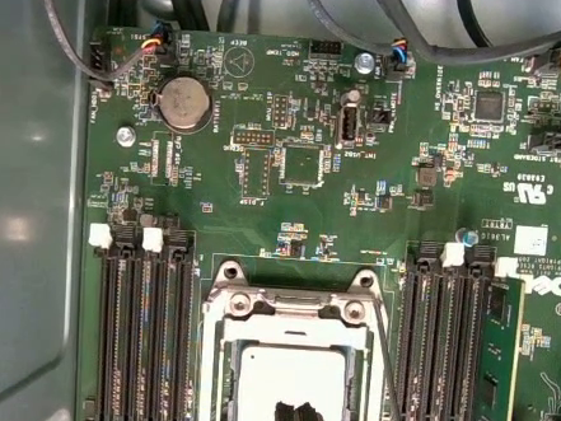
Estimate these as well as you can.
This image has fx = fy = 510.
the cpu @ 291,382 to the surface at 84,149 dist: 0.129 meters
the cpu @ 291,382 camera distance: 0.200 meters
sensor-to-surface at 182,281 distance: 0.207 meters
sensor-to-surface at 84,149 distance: 0.211 meters
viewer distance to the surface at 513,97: 0.212 meters
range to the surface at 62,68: 0.192 meters
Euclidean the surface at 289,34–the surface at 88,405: 0.182 meters
